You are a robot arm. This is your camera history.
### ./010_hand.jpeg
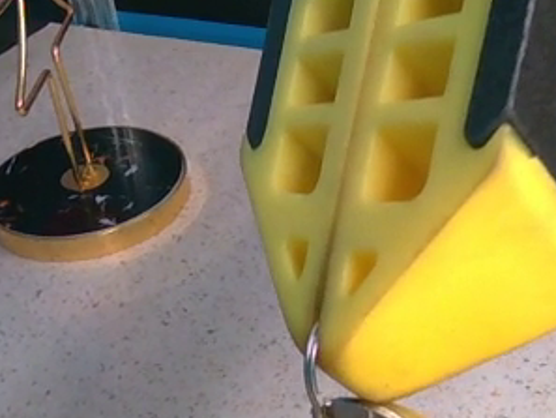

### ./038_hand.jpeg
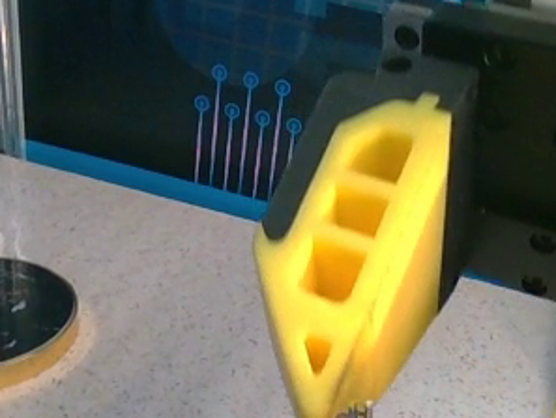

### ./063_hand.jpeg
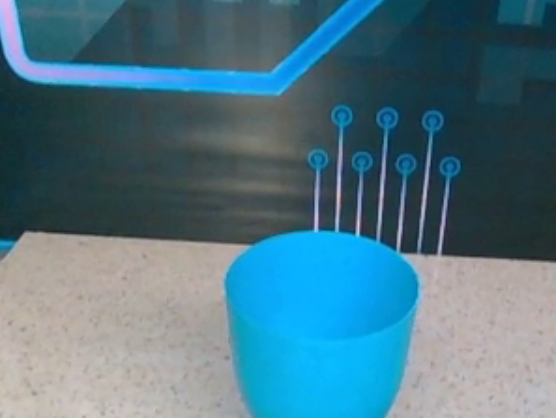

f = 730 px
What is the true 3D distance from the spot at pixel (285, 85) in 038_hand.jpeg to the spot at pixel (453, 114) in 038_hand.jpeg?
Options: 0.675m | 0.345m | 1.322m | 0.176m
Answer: 0.675m
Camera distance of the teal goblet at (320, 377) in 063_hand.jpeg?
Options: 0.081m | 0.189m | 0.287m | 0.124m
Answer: 0.287m
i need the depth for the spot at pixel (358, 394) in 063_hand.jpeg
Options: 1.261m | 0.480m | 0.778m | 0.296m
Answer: 0.296m
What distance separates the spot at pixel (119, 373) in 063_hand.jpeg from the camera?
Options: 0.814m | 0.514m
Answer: 0.514m
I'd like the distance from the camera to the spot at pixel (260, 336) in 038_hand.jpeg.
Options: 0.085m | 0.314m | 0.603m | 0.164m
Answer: 0.603m
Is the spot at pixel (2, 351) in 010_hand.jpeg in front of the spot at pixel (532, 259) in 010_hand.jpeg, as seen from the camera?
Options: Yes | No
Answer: No
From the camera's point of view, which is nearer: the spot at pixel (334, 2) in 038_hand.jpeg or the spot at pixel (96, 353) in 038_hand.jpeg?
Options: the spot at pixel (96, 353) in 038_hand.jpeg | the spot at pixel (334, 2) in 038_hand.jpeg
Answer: the spot at pixel (96, 353) in 038_hand.jpeg
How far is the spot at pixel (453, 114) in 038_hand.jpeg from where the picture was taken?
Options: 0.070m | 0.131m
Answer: 0.131m
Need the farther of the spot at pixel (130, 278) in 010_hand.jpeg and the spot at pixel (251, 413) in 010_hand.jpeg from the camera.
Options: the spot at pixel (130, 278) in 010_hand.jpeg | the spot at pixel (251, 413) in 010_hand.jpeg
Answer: the spot at pixel (130, 278) in 010_hand.jpeg
